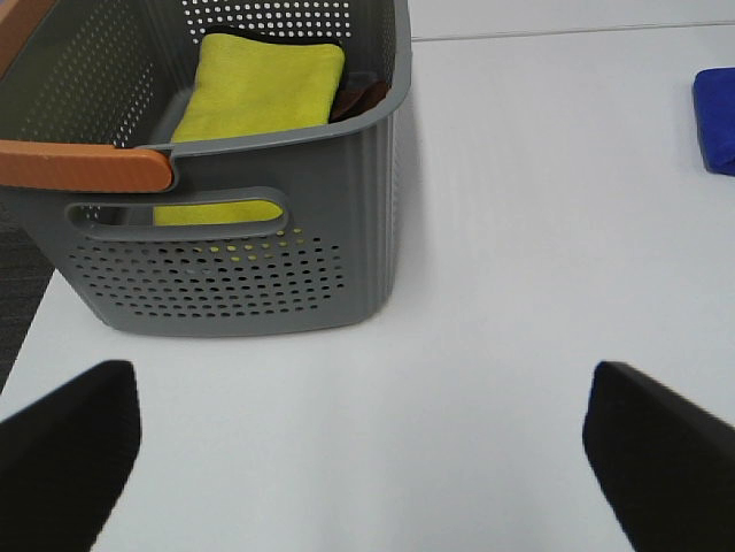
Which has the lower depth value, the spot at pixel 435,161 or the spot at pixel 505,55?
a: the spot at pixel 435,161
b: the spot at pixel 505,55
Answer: a
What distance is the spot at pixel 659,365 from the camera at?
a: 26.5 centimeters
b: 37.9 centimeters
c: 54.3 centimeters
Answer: b
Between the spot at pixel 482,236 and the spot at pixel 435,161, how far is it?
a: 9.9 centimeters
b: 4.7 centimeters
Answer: a
